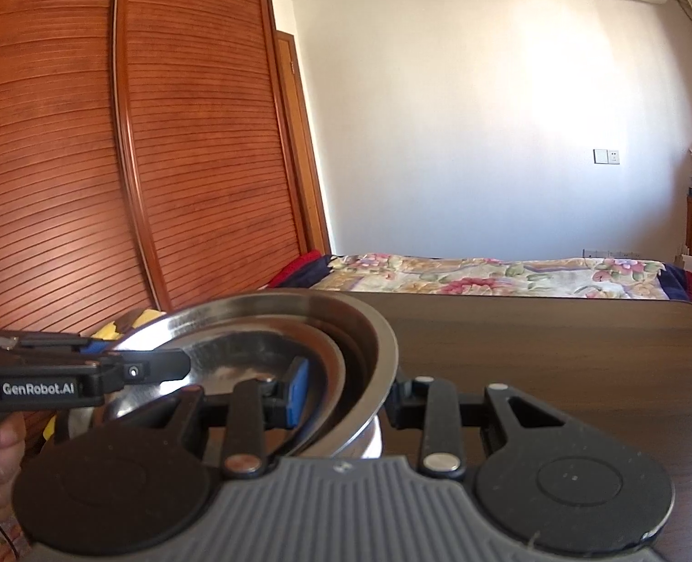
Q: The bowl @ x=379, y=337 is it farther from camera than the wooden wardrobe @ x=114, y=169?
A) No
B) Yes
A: A
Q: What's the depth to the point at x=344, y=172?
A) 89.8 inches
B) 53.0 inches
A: A
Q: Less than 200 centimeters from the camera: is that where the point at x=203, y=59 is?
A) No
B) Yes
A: B
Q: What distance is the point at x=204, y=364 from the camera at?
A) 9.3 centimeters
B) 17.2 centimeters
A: B
